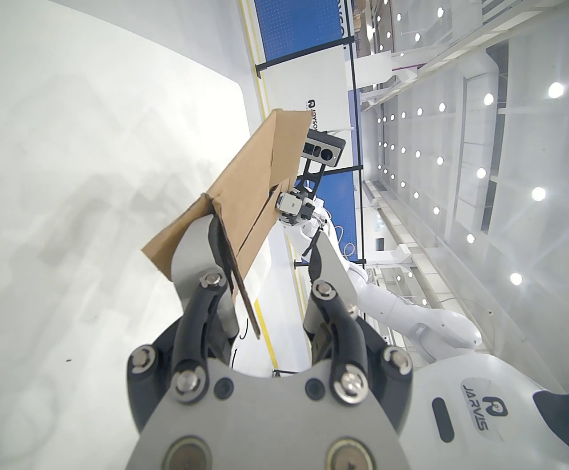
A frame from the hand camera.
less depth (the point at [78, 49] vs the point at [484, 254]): point at [78, 49]
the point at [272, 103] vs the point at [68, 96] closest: point at [68, 96]
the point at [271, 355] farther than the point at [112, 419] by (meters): 2.142
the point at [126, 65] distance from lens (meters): 0.251
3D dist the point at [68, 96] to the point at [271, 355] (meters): 2.611
